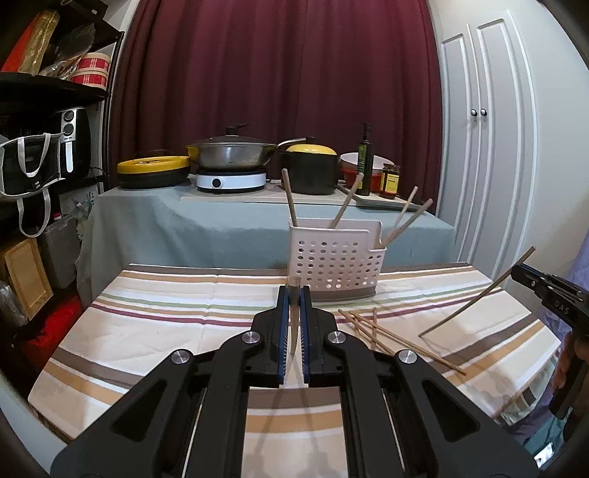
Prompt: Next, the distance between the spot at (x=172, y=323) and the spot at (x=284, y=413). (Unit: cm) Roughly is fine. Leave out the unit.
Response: 23

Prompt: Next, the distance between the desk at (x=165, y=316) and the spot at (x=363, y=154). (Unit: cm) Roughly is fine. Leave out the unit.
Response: 74

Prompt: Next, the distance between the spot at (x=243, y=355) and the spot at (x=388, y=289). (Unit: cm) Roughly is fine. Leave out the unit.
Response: 46

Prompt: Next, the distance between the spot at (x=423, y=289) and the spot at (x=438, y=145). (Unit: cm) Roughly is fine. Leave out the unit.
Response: 88

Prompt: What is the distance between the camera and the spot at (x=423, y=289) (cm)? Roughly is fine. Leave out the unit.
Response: 46

